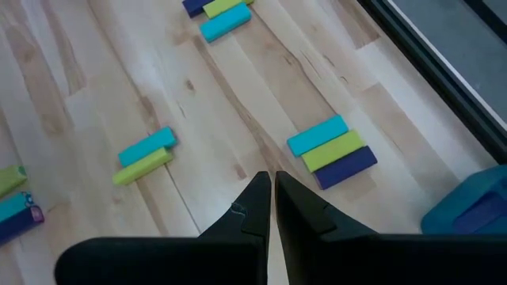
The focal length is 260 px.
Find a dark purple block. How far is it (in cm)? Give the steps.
Pixel: (352, 163)
Endpoints: (318, 181), (373, 153)
Size in pixels = √((373 − 318)² + (181 − 153)²) = 62 px
Physical size ≈ 7.5 cm
Distance from the camera = focal length × physical size ÷ size in pixels = 260 × 7.5 ÷ 62 = 31.5 cm
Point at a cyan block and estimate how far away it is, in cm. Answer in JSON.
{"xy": [236, 16], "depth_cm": 37.4}
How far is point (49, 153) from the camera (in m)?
0.36
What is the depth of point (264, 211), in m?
0.07
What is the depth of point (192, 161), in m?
0.34
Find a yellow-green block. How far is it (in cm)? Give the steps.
Pixel: (326, 153)
Endpoints: (306, 164), (360, 137)
Size in pixels = √((360 − 306)² + (164 − 137)²) = 60 px
Physical size ≈ 7.6 cm
Distance from the camera = focal length × physical size ÷ size in pixels = 260 × 7.6 ÷ 60 = 32.9 cm
